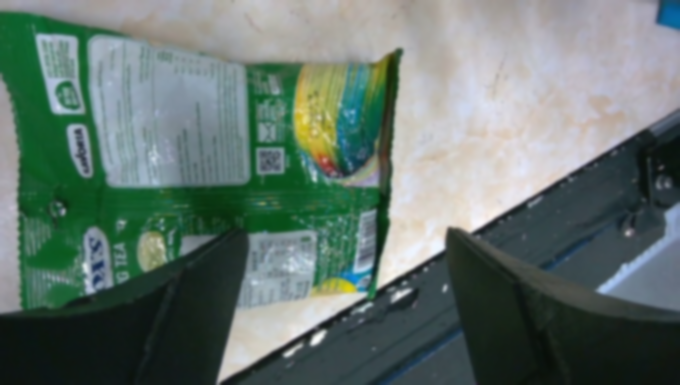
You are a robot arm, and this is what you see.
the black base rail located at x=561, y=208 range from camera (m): 0.276
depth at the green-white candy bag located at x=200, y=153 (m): 0.140
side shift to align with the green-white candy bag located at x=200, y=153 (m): left: 0.059
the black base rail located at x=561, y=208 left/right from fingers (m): right: 0.174
